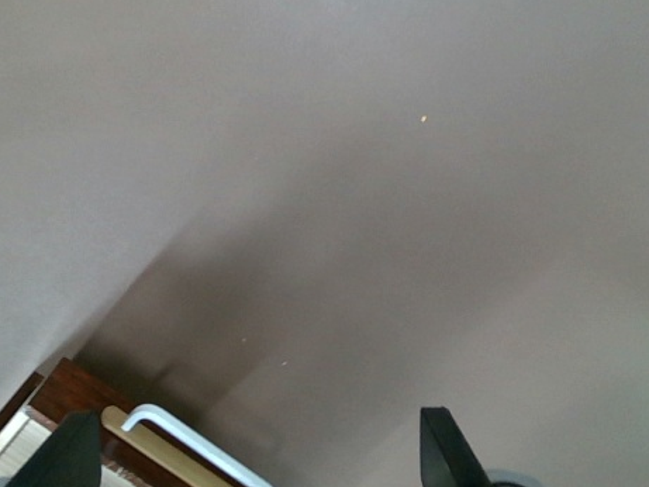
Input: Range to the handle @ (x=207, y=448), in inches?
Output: Looks like 19.9in.
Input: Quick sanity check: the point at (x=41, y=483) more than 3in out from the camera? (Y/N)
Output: Y.
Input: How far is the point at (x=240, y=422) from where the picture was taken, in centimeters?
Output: About 66.9cm.
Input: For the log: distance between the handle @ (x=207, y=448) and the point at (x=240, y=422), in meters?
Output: Roughly 0.167m in a straight line.
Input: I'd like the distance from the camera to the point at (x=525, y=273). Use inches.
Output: 24.0in, roughly.
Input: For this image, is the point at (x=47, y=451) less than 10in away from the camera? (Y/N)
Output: Y.
